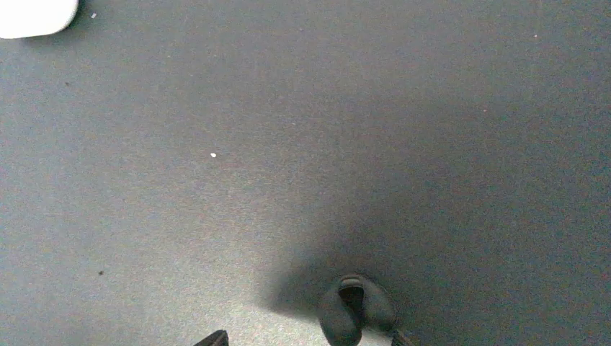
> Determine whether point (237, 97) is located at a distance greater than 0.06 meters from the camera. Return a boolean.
true
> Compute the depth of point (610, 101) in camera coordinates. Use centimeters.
around 10.2 centimeters
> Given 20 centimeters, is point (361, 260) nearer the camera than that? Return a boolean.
true
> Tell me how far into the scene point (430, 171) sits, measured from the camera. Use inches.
around 4.5 inches
